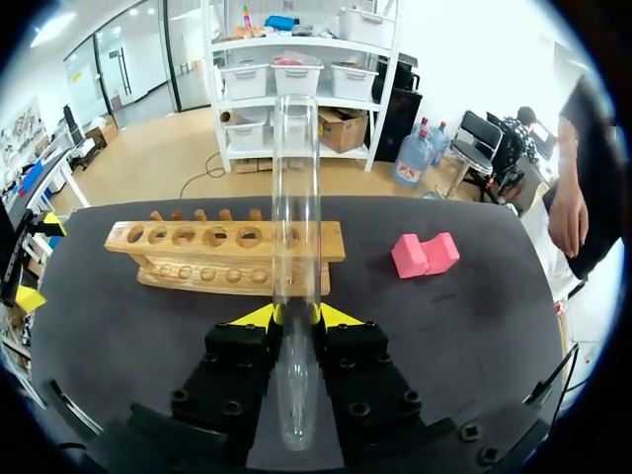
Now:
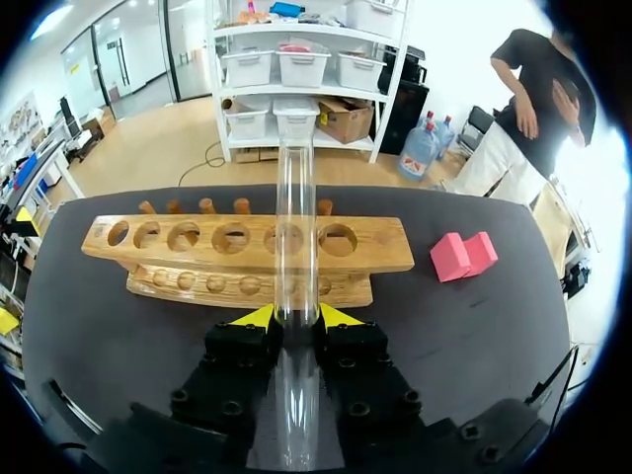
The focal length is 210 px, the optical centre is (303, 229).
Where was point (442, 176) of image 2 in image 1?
[437, 182]
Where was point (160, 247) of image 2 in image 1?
[168, 243]
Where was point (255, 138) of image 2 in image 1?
[253, 149]
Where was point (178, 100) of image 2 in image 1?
[179, 110]
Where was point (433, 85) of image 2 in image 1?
[425, 93]
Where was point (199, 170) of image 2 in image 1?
[201, 180]
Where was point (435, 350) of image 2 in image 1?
[393, 337]
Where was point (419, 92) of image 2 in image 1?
[412, 99]
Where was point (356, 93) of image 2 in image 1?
[350, 103]
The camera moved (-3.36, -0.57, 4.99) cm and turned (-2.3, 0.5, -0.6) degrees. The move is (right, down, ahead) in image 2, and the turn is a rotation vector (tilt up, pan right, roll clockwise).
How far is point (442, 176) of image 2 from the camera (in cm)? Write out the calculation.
Match in image 1: (437, 182)
Lens distortion: too large to triangulate
Estimated depth ≈ 159.4 cm
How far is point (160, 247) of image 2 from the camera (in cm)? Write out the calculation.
Match in image 1: (168, 243)
Lens distortion: too large to triangulate
Estimated depth ≈ 10.3 cm
